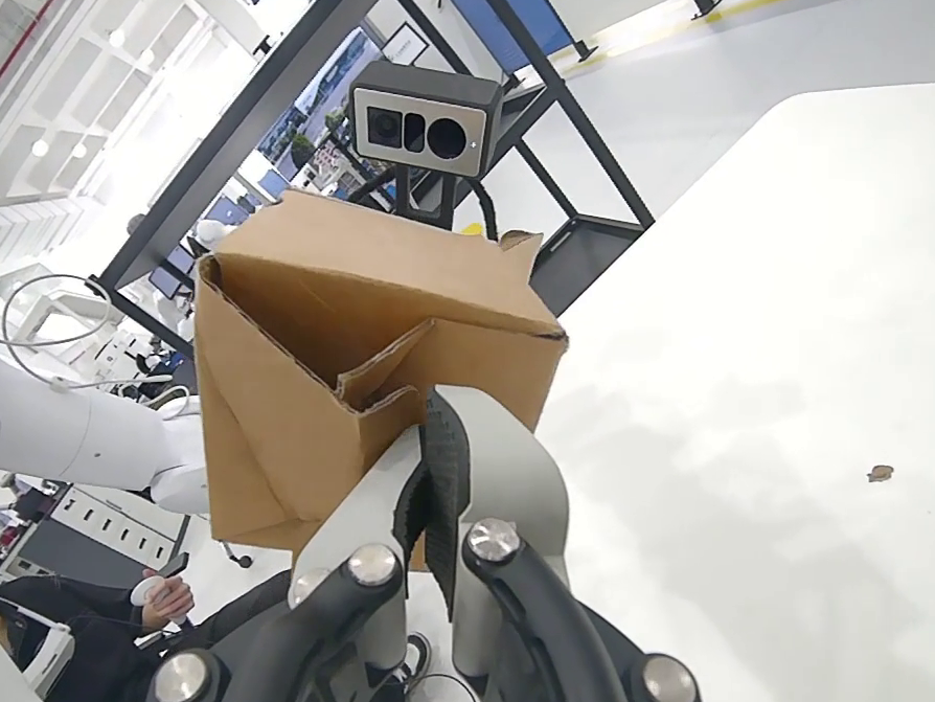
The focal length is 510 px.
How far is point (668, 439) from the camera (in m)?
0.42
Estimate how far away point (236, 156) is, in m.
0.86
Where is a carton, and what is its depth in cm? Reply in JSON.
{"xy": [332, 312], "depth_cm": 12.1}
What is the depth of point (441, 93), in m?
0.22
